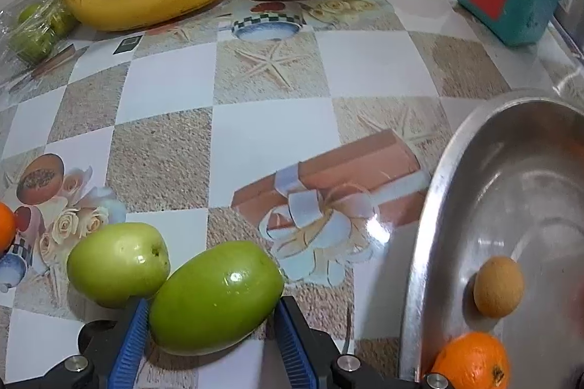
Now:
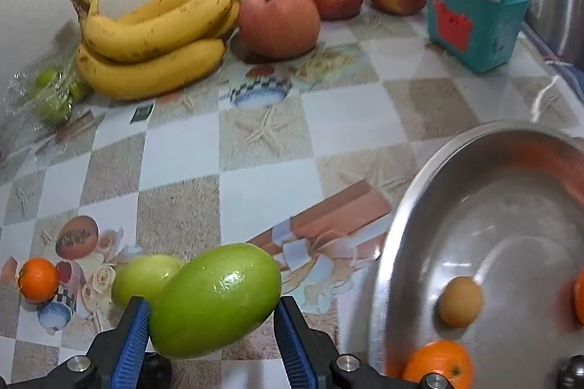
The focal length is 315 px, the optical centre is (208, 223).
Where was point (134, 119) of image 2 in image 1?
[118, 50]
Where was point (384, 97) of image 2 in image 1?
[410, 46]
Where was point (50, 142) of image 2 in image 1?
[26, 78]
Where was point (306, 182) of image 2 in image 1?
[319, 123]
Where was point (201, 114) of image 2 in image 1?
[196, 44]
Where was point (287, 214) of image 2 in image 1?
[294, 159]
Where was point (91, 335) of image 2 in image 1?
[46, 295]
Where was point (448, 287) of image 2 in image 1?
[484, 267]
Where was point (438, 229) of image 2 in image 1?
[475, 197]
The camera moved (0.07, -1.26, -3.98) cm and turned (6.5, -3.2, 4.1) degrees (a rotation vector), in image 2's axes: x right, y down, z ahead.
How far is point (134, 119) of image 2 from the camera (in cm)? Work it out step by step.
Same point in image 1: (118, 50)
Lens distortion: too large to triangulate
Depth ~ 28.5 cm
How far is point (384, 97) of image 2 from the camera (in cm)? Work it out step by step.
Same point in image 1: (410, 46)
Lens distortion: too large to triangulate
Depth ~ 19.3 cm
